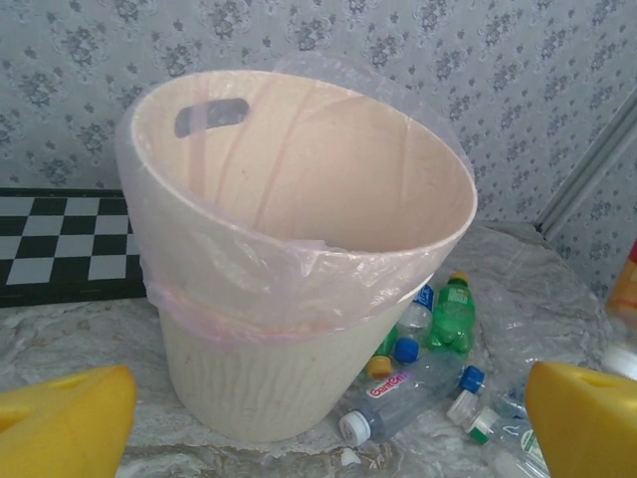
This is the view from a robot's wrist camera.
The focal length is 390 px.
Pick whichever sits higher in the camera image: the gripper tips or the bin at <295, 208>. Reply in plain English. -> In the camera image, the bin at <295, 208> appears higher than the gripper tips.
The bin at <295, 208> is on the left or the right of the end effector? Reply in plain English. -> To grasp the bin at <295, 208>, the jaws have to slide left.
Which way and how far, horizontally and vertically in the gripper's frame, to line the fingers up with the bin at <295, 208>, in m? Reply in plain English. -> In the tool frame, pointing the fingers straight at the bin at <295, 208> calls for a shift of 0.041 m to the left and 0.104 m down.
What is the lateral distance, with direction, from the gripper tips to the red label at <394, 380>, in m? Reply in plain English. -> I need to move sideways to line up with the red label at <394, 380>, and the move is 0.077 m to the right.
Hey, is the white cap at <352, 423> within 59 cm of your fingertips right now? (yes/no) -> Yes
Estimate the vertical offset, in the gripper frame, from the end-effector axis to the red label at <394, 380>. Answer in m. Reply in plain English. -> In the tool frame, the vertical correction needed to align with the red label at <394, 380> is 0.267 m down.
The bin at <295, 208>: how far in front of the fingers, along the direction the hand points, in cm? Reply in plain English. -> The approach depth from the fingertips to the bin at <295, 208> is about 38.7 cm.
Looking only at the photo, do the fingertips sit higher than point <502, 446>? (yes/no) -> Yes.
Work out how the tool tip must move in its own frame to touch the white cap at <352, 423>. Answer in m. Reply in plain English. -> Measured from the fingertips in the tool frame, the white cap at <352, 423> lies 0.027 m to the right, 0.277 m down and 0.216 m forward.
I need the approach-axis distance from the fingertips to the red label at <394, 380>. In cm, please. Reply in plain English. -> The forward distance from the fingertips along the gripper's pointing direction to the red label at <394, 380> is 26.5 cm.
